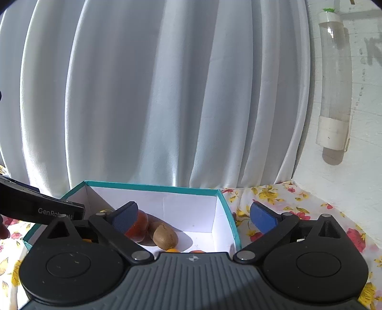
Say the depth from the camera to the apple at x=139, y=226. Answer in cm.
29.3cm
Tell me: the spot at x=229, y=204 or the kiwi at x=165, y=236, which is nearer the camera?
the kiwi at x=165, y=236
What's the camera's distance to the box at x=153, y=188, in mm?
324mm
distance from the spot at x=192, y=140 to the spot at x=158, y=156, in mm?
95mm
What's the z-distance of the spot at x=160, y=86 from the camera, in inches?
15.2in
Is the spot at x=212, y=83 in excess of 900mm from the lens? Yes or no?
no
